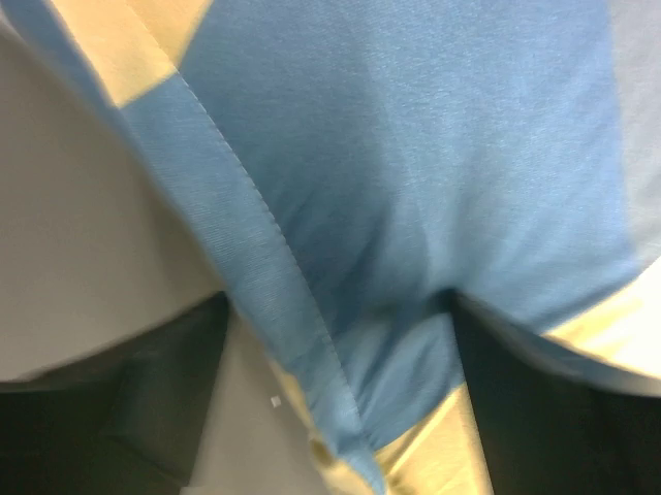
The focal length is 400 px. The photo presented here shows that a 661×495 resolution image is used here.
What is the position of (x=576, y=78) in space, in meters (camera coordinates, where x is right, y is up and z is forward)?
(0.080, 0.057, 0.132)

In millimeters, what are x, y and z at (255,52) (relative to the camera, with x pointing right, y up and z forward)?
(-22, 59, 119)

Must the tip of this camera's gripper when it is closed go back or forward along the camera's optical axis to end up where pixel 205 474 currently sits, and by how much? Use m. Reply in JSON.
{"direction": "forward", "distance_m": 0.033}

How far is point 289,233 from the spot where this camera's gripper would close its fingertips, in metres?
0.032

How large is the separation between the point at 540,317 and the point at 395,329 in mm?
58

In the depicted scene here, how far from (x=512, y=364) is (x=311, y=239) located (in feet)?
0.237

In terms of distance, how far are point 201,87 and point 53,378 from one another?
8.7 cm

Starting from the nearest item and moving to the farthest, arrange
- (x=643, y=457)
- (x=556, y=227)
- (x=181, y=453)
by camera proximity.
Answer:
(x=643, y=457) → (x=181, y=453) → (x=556, y=227)

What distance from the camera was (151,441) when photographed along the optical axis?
0.091m

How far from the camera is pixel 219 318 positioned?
13.8 cm

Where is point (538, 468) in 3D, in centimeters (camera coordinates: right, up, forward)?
(4.3, -4.5, 8.4)

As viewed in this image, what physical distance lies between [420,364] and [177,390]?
0.092 m

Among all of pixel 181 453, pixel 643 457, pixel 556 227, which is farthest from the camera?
pixel 556 227

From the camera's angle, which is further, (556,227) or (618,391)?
(556,227)

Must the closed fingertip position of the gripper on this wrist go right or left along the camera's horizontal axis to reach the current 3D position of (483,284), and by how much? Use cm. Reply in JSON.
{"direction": "right", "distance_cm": 5.5}

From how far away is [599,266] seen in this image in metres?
0.152

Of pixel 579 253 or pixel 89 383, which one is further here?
pixel 579 253

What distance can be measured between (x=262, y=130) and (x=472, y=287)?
93 millimetres

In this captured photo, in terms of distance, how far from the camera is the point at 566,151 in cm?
13.9

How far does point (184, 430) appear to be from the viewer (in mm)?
109

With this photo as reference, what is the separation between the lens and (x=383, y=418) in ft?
0.528

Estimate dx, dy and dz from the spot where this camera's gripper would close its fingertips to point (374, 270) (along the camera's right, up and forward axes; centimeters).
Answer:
(1.4, 1.2, -0.7)

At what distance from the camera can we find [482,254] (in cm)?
14.6

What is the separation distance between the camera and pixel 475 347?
123 mm

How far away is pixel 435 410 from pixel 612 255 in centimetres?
9.1

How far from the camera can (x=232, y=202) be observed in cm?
13.0
